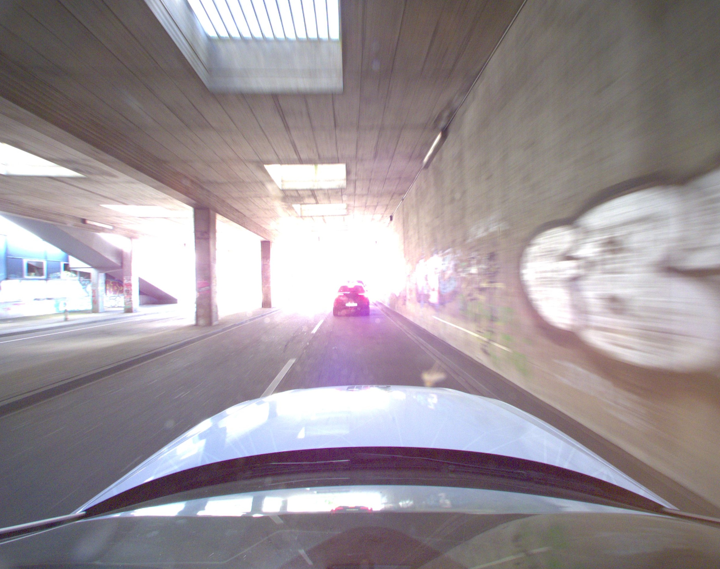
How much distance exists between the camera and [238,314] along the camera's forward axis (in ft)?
42.4

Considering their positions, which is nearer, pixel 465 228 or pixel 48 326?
pixel 465 228

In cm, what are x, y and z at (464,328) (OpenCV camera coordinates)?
(199, 91, 542)

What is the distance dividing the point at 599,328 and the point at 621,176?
1.30 m

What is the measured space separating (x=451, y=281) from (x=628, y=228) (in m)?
3.87

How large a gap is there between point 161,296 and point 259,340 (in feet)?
66.7

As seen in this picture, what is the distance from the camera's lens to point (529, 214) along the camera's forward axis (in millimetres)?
3391

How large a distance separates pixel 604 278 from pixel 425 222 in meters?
5.80

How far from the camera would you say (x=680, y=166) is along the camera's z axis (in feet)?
5.96

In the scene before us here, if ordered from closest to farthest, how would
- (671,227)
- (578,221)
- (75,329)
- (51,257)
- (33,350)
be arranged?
1. (671,227)
2. (578,221)
3. (33,350)
4. (75,329)
5. (51,257)

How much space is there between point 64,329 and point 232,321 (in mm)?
6623

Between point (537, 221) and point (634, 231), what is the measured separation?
116 cm

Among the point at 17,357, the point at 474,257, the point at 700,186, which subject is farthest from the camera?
the point at 17,357

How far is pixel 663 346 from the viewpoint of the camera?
77.0 inches

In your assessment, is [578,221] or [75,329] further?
[75,329]

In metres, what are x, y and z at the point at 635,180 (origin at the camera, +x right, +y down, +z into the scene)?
(2.11, -0.79, 2.10)

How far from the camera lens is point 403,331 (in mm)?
8573

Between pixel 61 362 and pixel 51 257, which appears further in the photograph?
pixel 51 257

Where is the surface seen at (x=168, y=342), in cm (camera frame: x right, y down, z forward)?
(-495, 147, 678)

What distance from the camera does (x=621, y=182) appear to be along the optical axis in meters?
2.23

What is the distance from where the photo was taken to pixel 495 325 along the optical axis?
4.24 meters

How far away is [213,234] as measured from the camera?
9.67 metres

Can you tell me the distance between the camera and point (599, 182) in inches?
95.9
